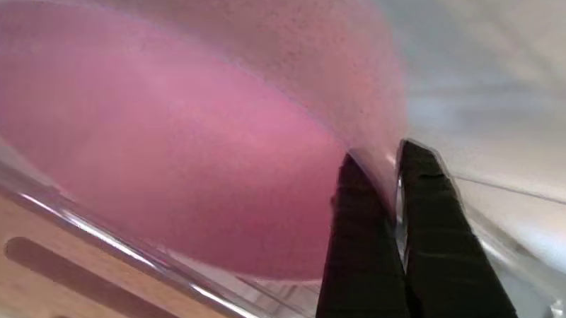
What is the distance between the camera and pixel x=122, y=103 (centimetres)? About 18.3 centimetres from the camera.
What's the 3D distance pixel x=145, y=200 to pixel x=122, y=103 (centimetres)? About 3.8 centimetres.
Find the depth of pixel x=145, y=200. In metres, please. Maybe 0.190 metres.
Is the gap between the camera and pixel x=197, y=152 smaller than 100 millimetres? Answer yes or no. no
